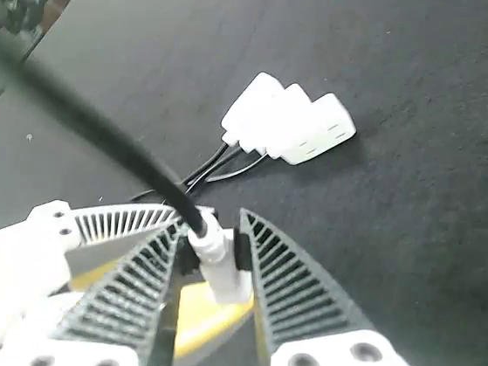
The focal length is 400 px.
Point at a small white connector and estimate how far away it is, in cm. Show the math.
Position in the image: (230, 284)
Edge pixels: (200, 267), (233, 253)
Size in the image = sqrt((233 - 200)^2 + (267 - 253)^2) = 36 px
Actual size: about 1.1 cm
Depth = focal length * actual size / size in the image = 400 * 1.1 / 36 = 12.2 cm
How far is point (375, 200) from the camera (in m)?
0.233
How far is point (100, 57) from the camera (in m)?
0.492
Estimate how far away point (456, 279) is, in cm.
19.5
